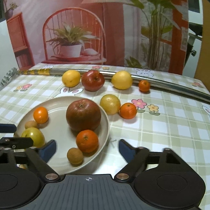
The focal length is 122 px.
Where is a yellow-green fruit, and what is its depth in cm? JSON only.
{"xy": [110, 104], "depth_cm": 25.6}
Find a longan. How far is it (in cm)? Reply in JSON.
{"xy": [75, 156], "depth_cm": 17.2}
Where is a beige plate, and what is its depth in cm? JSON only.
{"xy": [59, 129], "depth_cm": 24.9}
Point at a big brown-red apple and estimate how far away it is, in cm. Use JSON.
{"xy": [83, 115], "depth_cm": 20.5}
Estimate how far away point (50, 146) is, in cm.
11.2
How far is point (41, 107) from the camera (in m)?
0.263
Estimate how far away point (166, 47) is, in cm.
51.6
